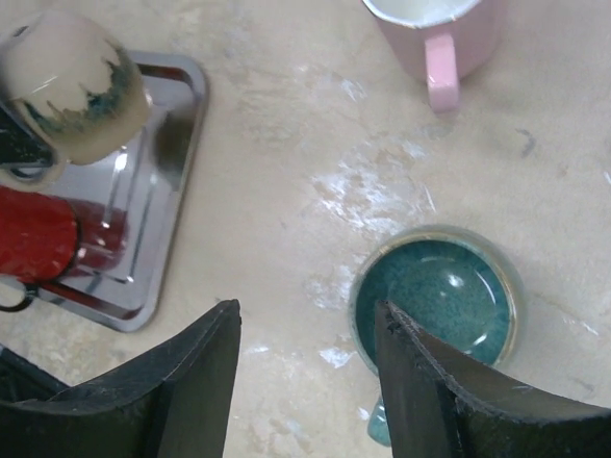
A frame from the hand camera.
Is the left half of the image free of the lavender ceramic mug at (441, 31)?
Answer:
yes
Were the handle at (441, 77) moved across to the gripper's other side, would it appear right of the gripper in the image?
Answer:
no
Does dragging the handle at (441, 77) rightward take it away from the middle of the image?
Answer:
yes
